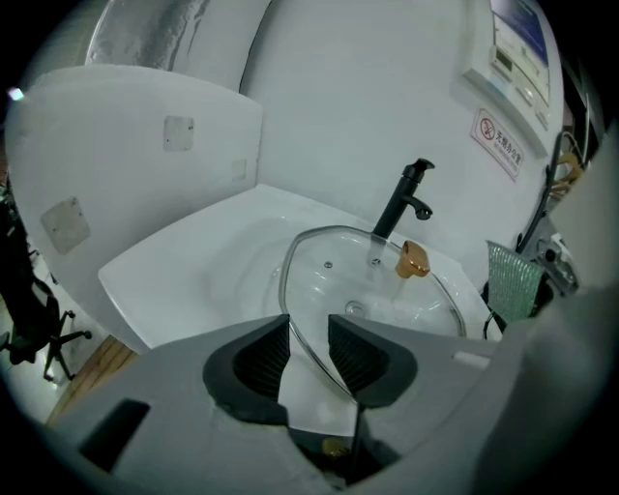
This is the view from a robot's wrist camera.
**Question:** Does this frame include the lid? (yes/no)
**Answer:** yes

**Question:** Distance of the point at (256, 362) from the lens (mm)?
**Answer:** 67 mm

